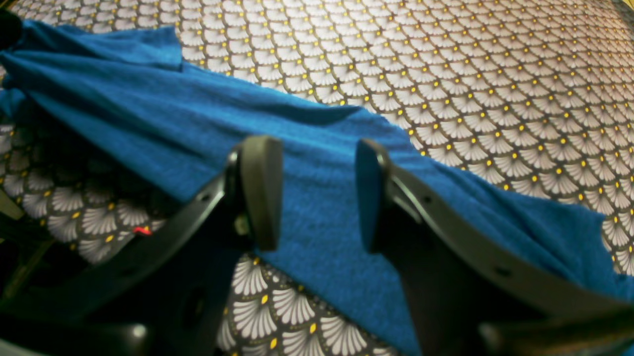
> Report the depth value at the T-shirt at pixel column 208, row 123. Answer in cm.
25.0 centimetres or so.
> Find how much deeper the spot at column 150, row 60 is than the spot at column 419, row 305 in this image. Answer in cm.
21.5 centimetres farther.
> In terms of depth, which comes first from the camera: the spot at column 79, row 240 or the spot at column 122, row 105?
Looks like the spot at column 79, row 240.
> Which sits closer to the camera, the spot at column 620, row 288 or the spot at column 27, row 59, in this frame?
That's the spot at column 620, row 288.
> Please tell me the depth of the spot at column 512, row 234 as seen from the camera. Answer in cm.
21.2 centimetres.
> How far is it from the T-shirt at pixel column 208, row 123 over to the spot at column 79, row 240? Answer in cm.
Just about 13.7 centimetres.
